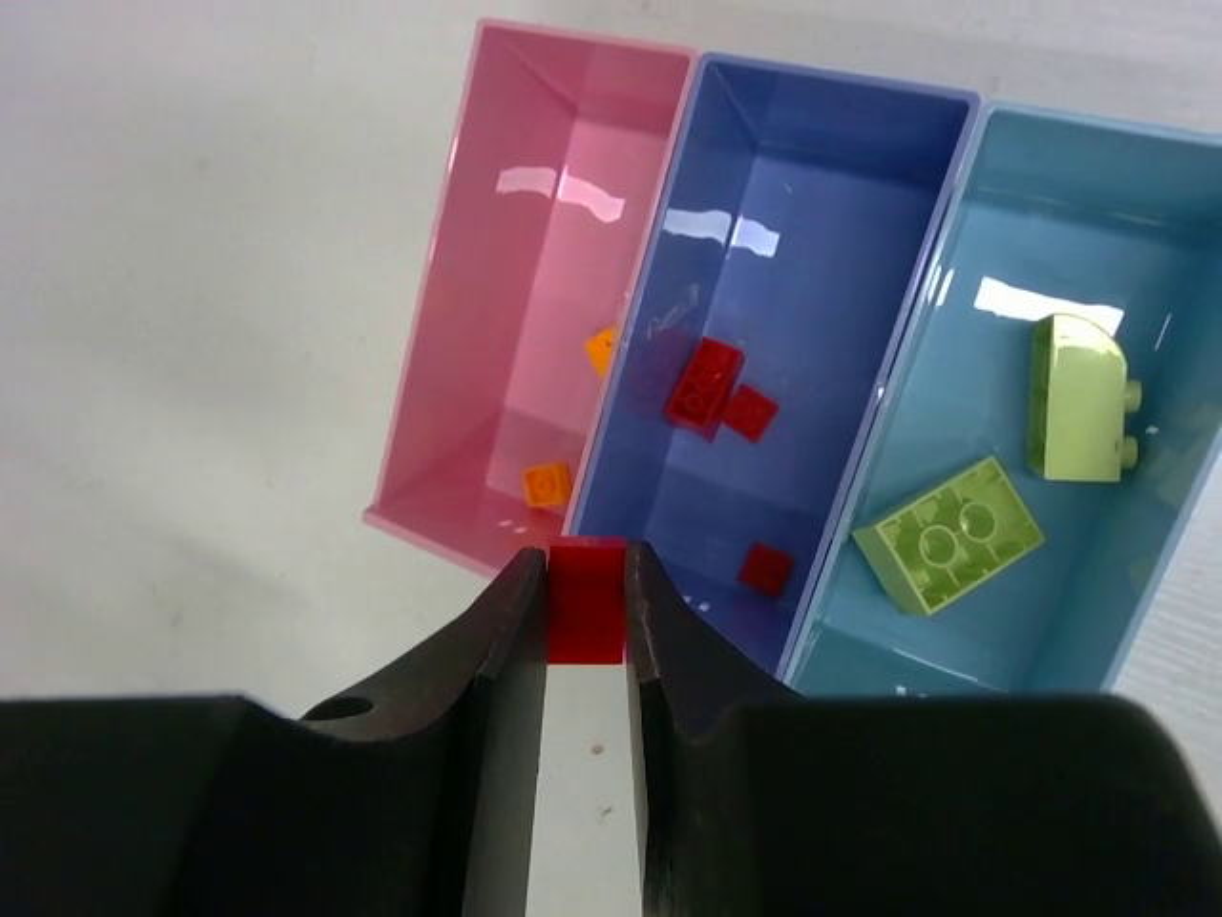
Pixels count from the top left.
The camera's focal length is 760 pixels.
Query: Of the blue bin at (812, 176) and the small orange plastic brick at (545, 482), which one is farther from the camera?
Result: small orange plastic brick
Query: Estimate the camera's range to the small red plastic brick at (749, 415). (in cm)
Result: 27.3
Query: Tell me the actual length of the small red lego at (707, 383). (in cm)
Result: 3.3
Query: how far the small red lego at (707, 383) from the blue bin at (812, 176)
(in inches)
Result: 3.1
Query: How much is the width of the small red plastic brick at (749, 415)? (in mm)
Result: 16
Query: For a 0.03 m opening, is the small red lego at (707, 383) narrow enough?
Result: yes
